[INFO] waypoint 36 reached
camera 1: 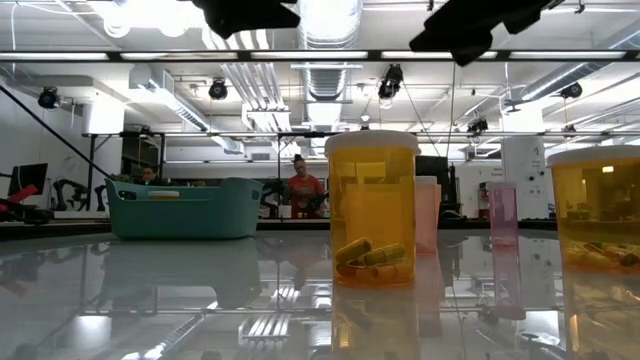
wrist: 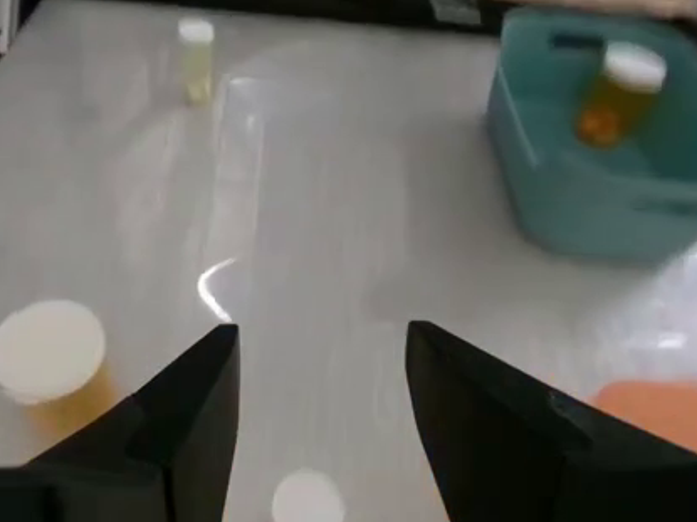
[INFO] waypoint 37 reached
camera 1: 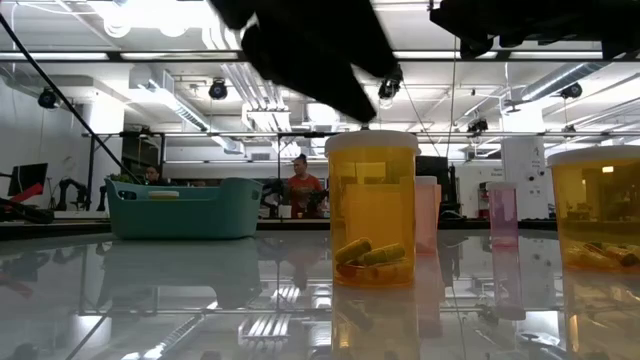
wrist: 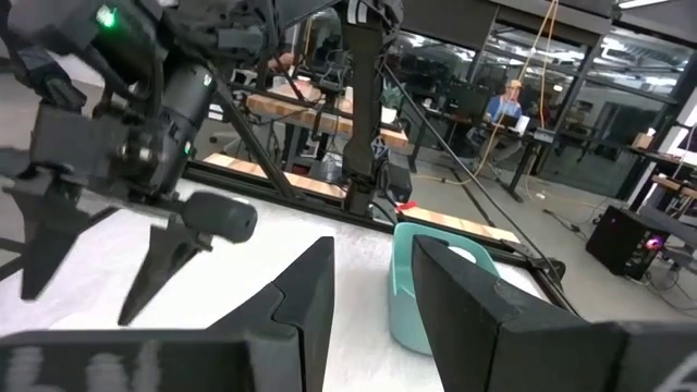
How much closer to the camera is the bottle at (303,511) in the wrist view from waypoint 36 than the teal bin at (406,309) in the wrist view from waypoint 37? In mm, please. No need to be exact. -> 202 millimeters
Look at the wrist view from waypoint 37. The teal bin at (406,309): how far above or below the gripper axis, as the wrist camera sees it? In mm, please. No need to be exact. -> 206 millimeters down
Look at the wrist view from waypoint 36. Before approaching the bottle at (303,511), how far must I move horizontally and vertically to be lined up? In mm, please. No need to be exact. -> 3 millimeters left and 97 millimeters down
